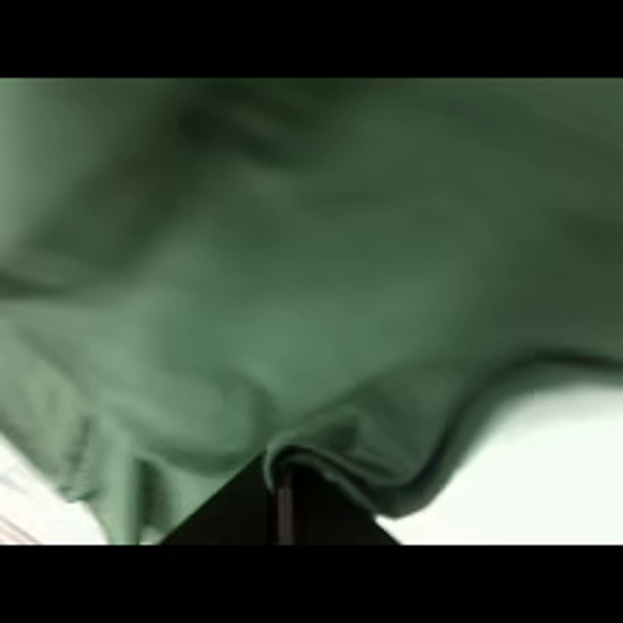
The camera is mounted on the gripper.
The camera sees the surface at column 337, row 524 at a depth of 13.9 cm.
